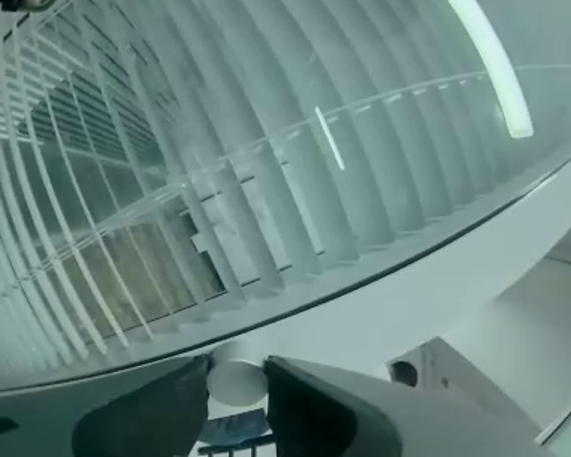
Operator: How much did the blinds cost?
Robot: Can't tell from the photo.
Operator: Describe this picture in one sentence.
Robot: A wide-angle view from a gripper shows two dark fingers around a pale round object, with a curved white surface, slatted blinds and a bright strip of light beyond.
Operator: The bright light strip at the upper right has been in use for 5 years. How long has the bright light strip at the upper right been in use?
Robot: 5 years
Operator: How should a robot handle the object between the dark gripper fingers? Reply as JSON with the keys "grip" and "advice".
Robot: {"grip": "gentle pinch from both sides", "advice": "Keep the rounded sides centred between the fingers and move slowly so it does not slip."}
Operator: closer to camera: the spot at 236,387 or the spot at 313,435? Reply in plain English.
Robot: The spot at 313,435 sits closer.
Operator: I'd like the distance from the camera to the point seen at 238,387. Reply in plain English.
Robot: 9.9 centimetres or so.
Operator: Find the depth of the spot at 289,411. Reply in plain English.
Robot: I'd estimate 8.6 centimetres.
